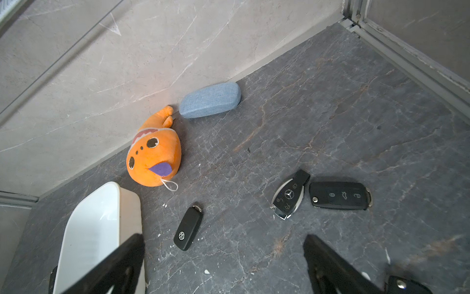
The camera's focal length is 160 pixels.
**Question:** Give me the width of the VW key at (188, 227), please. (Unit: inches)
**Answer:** 1.4 in.

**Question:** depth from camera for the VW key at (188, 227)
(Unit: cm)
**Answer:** 28.5 cm.

